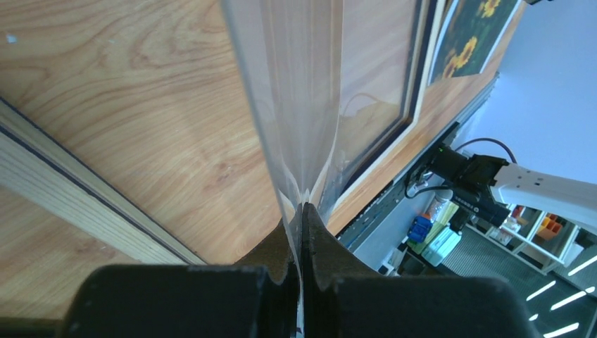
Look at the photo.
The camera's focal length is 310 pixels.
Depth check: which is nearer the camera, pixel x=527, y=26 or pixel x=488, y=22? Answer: Pixel x=488, y=22
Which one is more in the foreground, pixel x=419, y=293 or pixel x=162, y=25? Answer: Pixel x=419, y=293
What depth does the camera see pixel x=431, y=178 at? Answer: About 707 millimeters
